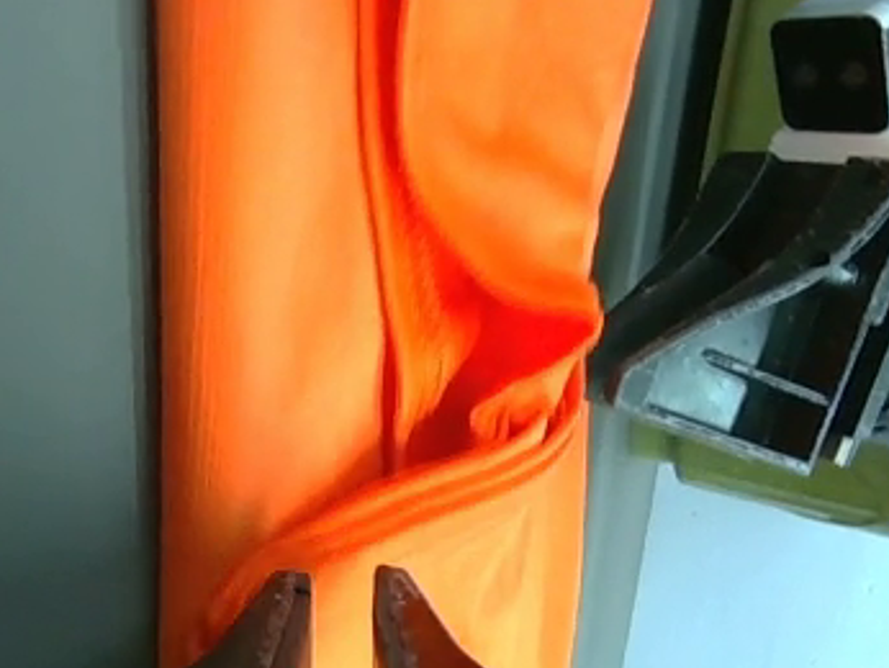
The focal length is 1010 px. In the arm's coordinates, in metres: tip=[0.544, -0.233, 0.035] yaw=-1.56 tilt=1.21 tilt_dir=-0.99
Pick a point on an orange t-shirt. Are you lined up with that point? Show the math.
Orange t-shirt: pixel (445, 152)
Spot straight below the gripper: (330, 589)
Offset right in the picture ≈ 0.033 m
Offset up in the picture ≈ 0.061 m
Picture right, in the arm's axes = (cos(yaw), sin(yaw)) = (cos(-1.56), sin(-1.56)) = (0.011, -1.000)
Picture up, in the arm's axes = (-sin(yaw), cos(yaw)) = (1.000, 0.011)
Move = offset right × picture right + offset up × picture up = 0.033 × (0.011, -1.000) + 0.061 × (1.000, 0.011) = (0.061, -0.032) m
Target = tip + move = (0.544, -0.233) + (0.061, -0.032) = (0.605, -0.265) m
Distance to move = √(0.061² + (-0.032)²) = 0.069 m
Lined up (within 0.02 m)? 0.069 ≥ 0.02, so no
